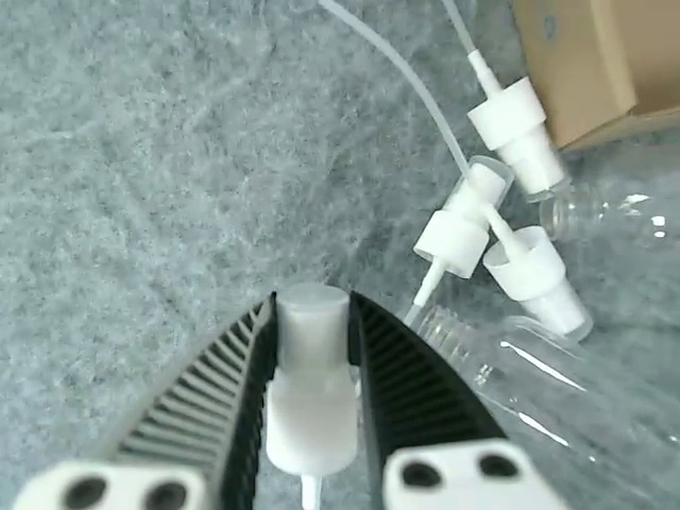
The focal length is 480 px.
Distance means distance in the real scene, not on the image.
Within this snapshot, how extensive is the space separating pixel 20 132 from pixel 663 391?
255mm

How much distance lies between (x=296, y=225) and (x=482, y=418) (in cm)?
10.6

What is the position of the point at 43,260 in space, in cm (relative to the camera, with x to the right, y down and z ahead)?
(-11.2, 0.0, 18.3)

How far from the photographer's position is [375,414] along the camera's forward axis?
9.4 cm

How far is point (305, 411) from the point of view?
0.130m

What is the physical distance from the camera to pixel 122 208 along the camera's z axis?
0.593 ft

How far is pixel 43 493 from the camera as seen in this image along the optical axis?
0.069 m

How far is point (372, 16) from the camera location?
0.174m

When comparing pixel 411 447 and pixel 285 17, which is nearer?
pixel 411 447

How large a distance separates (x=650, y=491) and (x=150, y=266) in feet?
0.656

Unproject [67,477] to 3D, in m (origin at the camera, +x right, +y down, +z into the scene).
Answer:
(-0.041, 0.033, 0.073)

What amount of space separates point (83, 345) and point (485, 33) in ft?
0.615

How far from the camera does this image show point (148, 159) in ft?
0.590

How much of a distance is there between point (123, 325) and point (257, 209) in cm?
6.7

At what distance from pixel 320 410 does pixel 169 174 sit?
4.15 inches

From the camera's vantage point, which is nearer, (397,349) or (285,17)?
(397,349)

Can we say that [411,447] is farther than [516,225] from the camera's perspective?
No

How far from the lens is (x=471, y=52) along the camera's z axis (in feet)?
0.553

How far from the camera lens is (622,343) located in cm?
17.1

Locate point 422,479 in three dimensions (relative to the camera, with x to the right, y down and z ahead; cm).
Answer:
(1.3, 3.5, 7.7)

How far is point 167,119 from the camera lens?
0.587 feet
